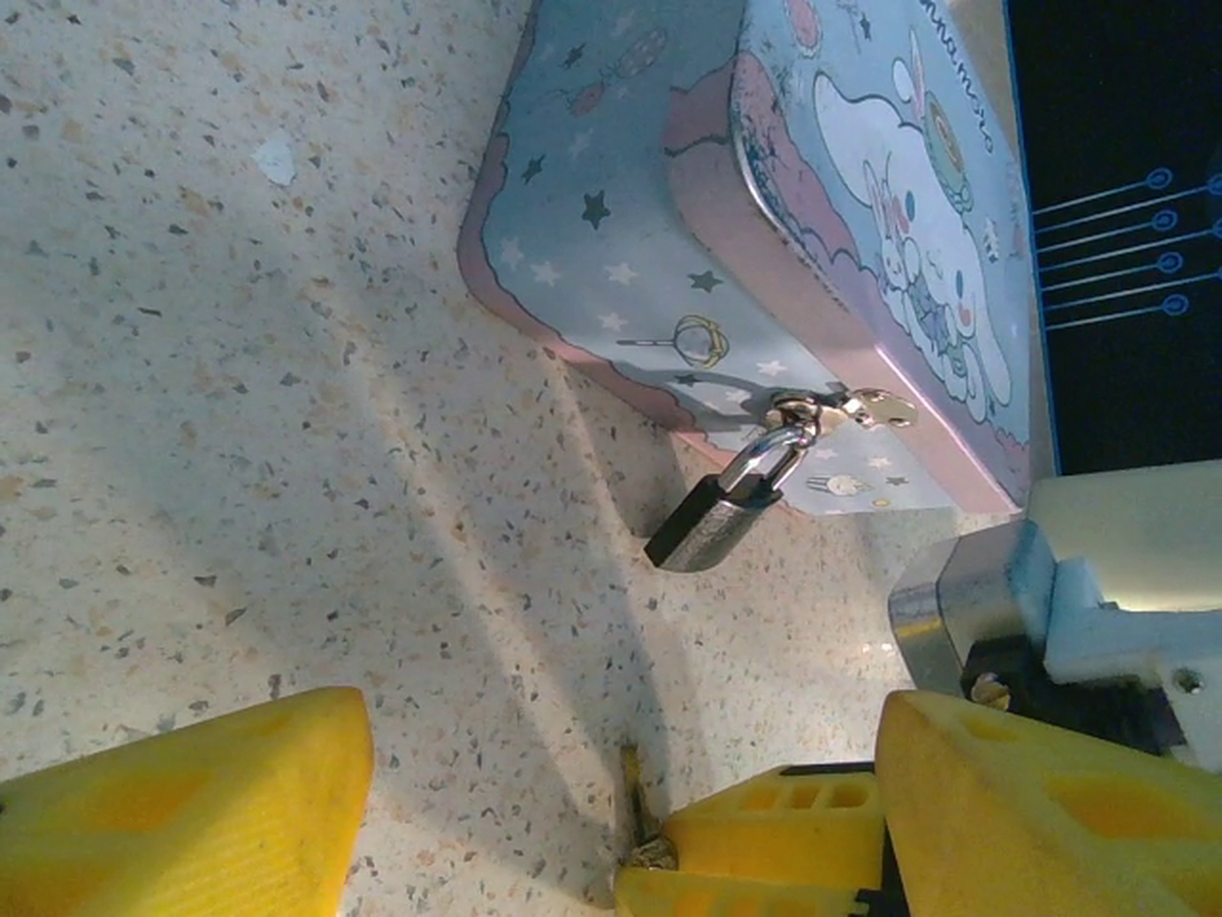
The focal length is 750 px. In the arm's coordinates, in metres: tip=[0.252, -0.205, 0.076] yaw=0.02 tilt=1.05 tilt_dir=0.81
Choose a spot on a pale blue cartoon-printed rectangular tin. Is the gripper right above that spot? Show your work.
Pale blue cartoon-printed rectangular tin: at (739, 201)
Going straight down, the gripper lands at: (342, 688)
Error right in the image ≈ 0.022 m
Error up in the image ≈ 0.080 m
Image right, in the arm's axes = (cos(yaw), sin(yaw)) = (cos(0.02), sin(0.02)) = (1.000, 0.020)
Image up, in the arm's axes = (-sin(yaw), cos(yaw)) = (-0.020, 1.000)
Move = error right * image right + error up * image up = 0.022 * (1.000, 0.020) + 0.080 * (-0.020, 1.000) = (0.020, 0.080) m
Target = tip + move = (0.252, -0.205) + (0.020, 0.080) = (0.272, -0.125) m
Distance to move = sqrt(0.020^2 + 0.080^2) = 0.082 m
Lined up (within 0.02 m)? 0.082 >= 0.02, so no
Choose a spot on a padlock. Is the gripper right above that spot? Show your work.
Padlock: at (728, 501)
Going straight down, the gripper lands at: (342, 688)
Error right in the image ≈ 0.087 m
Error up in the image ≈ 0.041 m
Image right, in the arm's axes = (cos(yaw), sin(yaw)) = (cos(0.02), sin(0.02)) = (1.000, 0.020)
Image up, in the arm's axes = (-sin(yaw), cos(yaw)) = (-0.020, 1.000)
Move = error right * image right + error up * image up = 0.087 * (1.000, 0.020) + 0.041 * (-0.020, 1.000) = (0.086, 0.043) m
Target = tip + move = (0.252, -0.205) + (0.086, 0.043) = (0.338, -0.162) m
Distance to move = sqrt(0.086^2 + 0.043^2) = 0.096 m
Lined up (within 0.02 m)? 0.096 >= 0.02, so no
